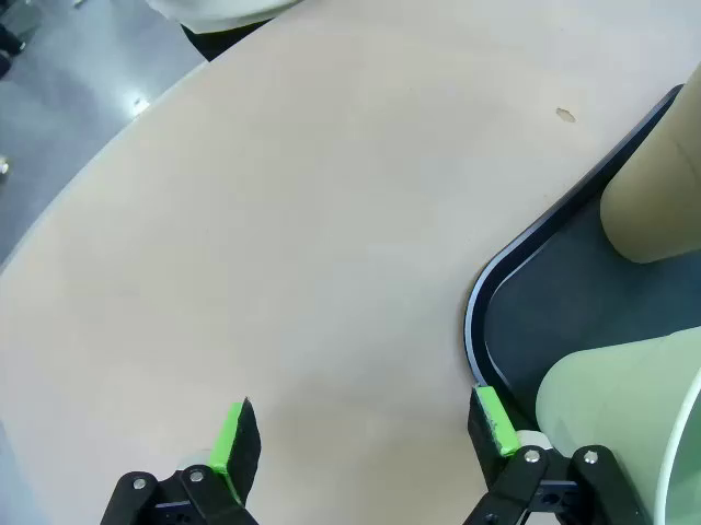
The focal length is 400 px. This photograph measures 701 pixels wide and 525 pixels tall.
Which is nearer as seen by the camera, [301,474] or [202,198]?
[301,474]

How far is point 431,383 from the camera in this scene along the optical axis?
233mm

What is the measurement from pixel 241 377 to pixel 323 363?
58 millimetres

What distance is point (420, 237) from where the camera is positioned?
254 millimetres

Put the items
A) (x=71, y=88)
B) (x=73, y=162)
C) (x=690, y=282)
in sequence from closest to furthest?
(x=690, y=282) < (x=73, y=162) < (x=71, y=88)

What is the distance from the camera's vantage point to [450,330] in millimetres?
239

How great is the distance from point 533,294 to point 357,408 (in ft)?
0.435

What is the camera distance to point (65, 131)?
154.2cm

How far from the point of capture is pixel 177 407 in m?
0.253

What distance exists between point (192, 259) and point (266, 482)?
0.547 feet

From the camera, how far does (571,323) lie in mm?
226

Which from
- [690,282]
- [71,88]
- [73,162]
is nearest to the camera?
[690,282]

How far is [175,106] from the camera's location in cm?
31.3

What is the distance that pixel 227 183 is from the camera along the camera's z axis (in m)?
0.285

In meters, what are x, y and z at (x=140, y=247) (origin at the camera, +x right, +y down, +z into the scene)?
(-0.167, -0.015, 0.286)

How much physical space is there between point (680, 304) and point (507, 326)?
0.140 meters

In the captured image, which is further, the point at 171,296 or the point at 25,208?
the point at 25,208

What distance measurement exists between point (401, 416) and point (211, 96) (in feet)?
0.965

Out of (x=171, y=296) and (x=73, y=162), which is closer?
(x=171, y=296)

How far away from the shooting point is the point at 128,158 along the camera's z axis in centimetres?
30.9

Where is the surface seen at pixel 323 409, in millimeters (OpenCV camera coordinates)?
(-17, 91, 239)

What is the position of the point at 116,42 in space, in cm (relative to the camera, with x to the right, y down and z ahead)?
(-128.0, -122.6, 164.8)

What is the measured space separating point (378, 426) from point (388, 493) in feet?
0.152
